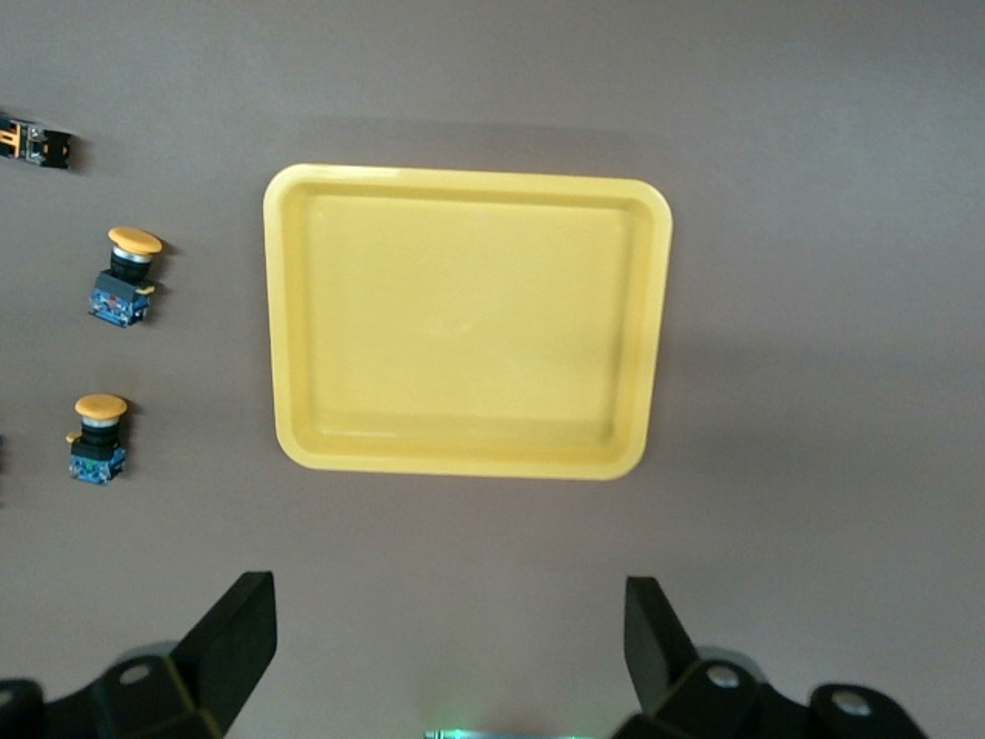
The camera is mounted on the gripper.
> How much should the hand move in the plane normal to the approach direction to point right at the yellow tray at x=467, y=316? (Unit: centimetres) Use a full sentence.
You'd move 1 cm left and 7 cm up.
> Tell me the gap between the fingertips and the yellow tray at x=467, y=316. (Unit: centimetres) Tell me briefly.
Distance from the fingertips to the yellow tray: 39 cm.
